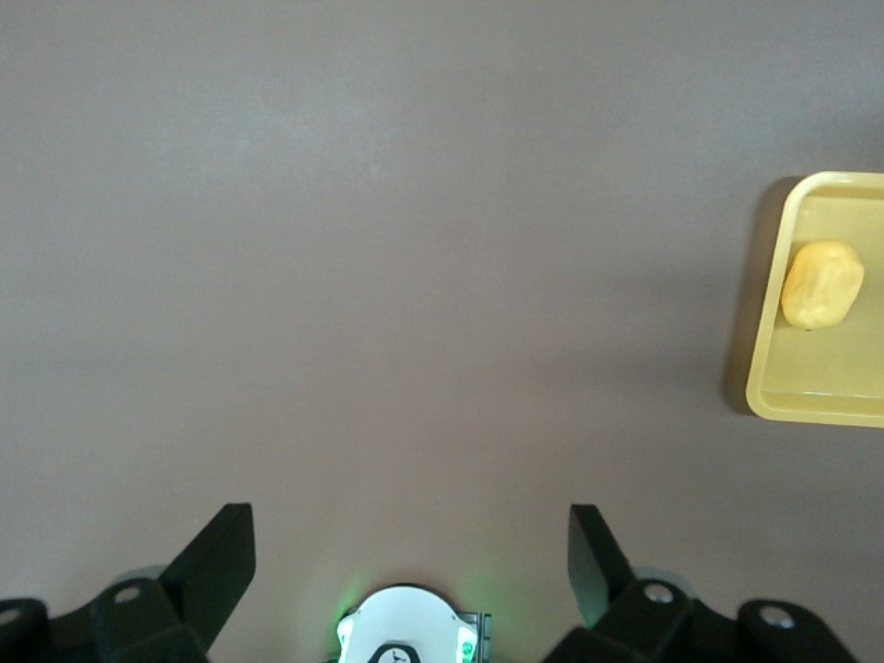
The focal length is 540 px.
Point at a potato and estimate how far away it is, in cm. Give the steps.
Pixel: (823, 283)
Opposite edges: (807, 329), (836, 242)
Apparent size = √((836 - 807)² + (329 - 242)²) = 92 px
Actual size ≈ 9.0 cm
Depth = focal length × actual size / apparent size = 540 × 9.0 / 92 = 52.8 cm
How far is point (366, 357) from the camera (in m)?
0.63
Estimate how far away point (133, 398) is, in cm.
66.9
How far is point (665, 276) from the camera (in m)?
0.58
